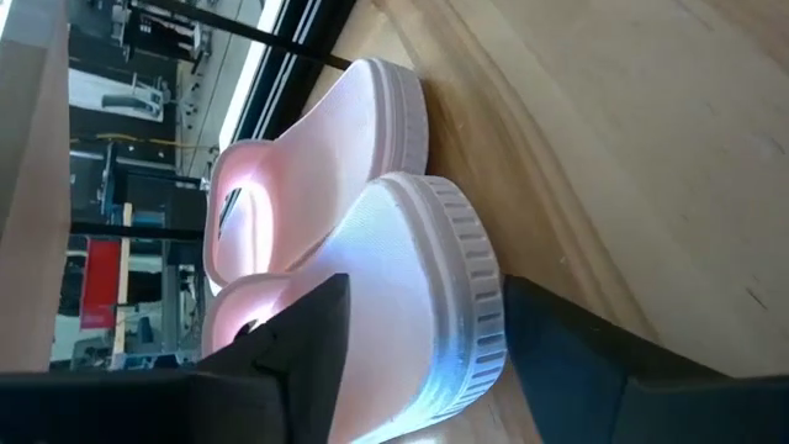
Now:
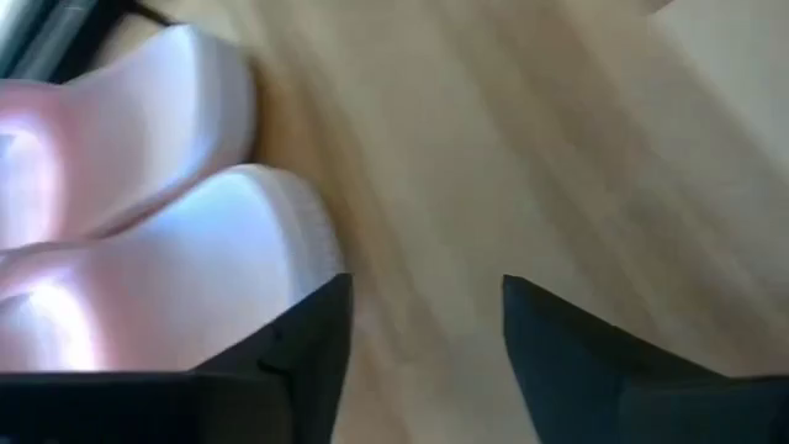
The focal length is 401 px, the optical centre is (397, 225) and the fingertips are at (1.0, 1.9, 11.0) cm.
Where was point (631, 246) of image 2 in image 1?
out of view
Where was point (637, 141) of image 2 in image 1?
out of view
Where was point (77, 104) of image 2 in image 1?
[284, 153]
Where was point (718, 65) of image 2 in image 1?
out of view
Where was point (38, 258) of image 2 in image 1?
[254, 291]
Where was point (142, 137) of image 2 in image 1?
[332, 173]
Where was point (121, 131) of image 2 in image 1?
[316, 170]
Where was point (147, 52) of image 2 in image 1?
[335, 90]
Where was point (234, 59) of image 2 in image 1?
[410, 81]
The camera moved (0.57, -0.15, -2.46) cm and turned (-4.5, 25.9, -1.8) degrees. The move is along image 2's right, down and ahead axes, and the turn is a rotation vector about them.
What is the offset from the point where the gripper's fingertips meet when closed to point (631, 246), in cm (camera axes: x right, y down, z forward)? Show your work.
Same point in image 1: out of view, so can't triangulate
Depth by eye ≈ 11.3 cm
Right of the camera = (x - centre x) × depth / focal length = (631 - 397) × 11.3 / 401 = 6.6 cm
Down from the camera = (y - centre y) × depth / focal length = (246 - 225) × 11.3 / 401 = 0.6 cm
From the fingertips = (right, down, depth) - fingertips = (6.6, 0.6, 11.3) - (1.0, 1.9, 11.0) = (5.6, -1.3, 0.3) cm
Would the fingertips close on that exact spot? no
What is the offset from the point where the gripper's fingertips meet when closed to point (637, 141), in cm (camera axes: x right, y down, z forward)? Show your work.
Same point in image 1: out of view, so can't triangulate
Depth by eye ≈ 11.4 cm
Right of the camera = (x - centre x) × depth / focal length = (637 - 397) × 11.4 / 401 = 6.8 cm
Down from the camera = (y - centre y) × depth / focal length = (141 - 225) × 11.4 / 401 = -2.4 cm
From the fingertips = (right, down, depth) - fingertips = (6.8, -2.4, 11.4) - (1.0, 1.9, 11.0) = (5.8, -4.3, 0.4) cm
Would the fingertips close on that exact spot? no
